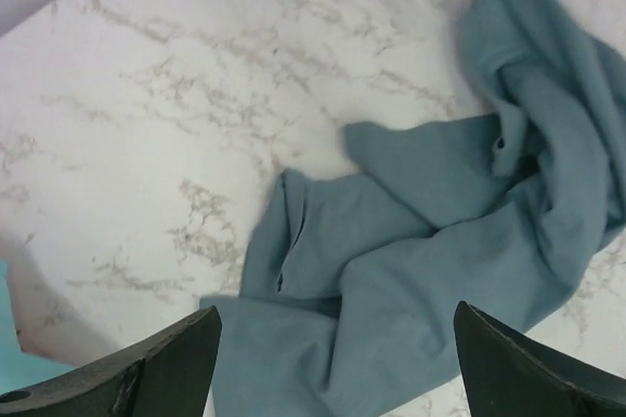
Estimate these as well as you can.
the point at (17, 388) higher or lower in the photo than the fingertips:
lower
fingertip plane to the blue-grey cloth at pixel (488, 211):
22.1 centimetres
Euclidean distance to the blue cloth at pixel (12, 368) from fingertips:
29.4 centimetres
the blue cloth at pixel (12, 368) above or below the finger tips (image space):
below
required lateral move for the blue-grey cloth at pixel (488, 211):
right
